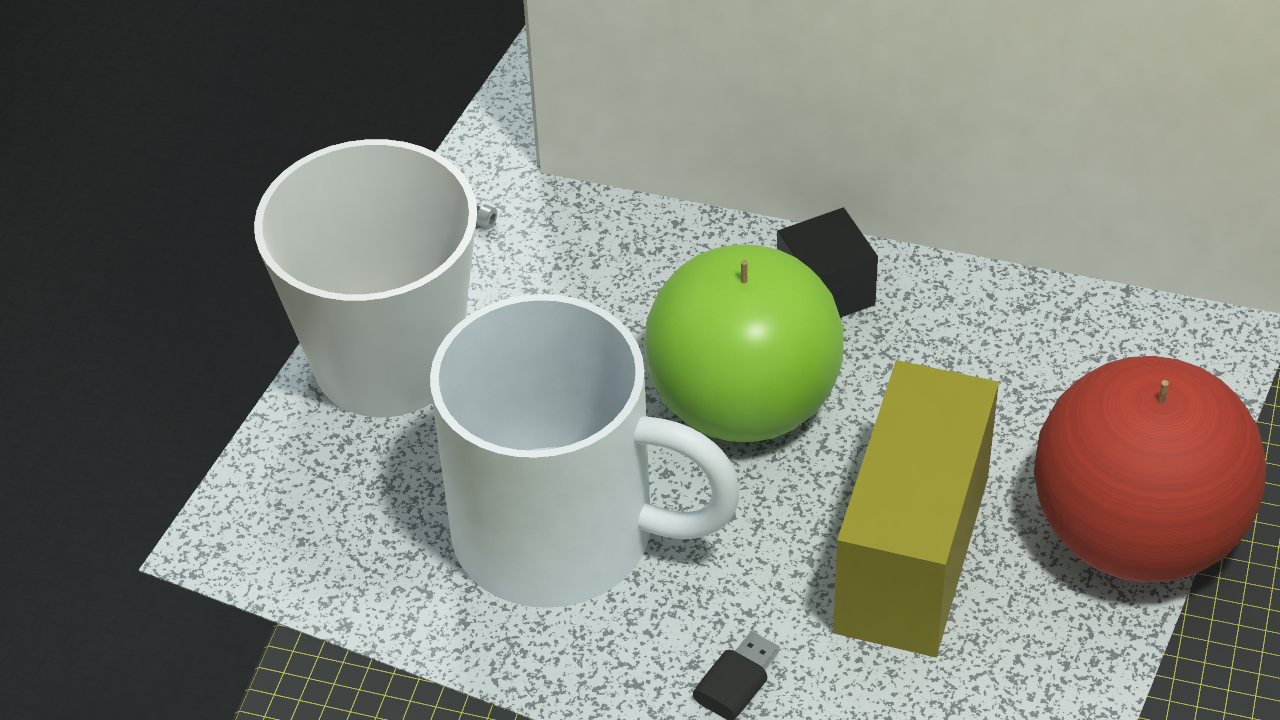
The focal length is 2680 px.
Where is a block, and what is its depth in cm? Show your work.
Location: (914, 508)
Edge pixels: (874, 642), (951, 372)
Apparent size = sqrt((951 - 874)^2 + (642 - 372)^2) = 281 px
Actual size ≈ 10.2 cm
Depth = focal length * actual size / apparent size = 2680 * 10.2 / 281 = 97.3 cm
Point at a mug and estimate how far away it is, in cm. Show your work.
Location: (566, 494)
Edge pixels: (483, 307), (628, 574)
Apparent size = sqrt((628 - 483)^2 + (574 - 307)^2) = 304 px
Actual size ≈ 11.4 cm
Depth = focal length * actual size / apparent size = 2680 * 11.4 / 304 = 100.5 cm
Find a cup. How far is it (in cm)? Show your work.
Location: (370, 246)
Edge pixels: (344, 408), (374, 139)
Apparent size = sqrt((374 - 344)^2 + (408 - 139)^2) = 271 px
Actual size ≈ 10.5 cm
Depth = focal length * actual size / apparent size = 2680 * 10.5 / 271 = 103.8 cm
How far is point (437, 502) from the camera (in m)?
1.015
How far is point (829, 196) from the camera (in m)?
1.088
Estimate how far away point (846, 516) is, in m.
0.934
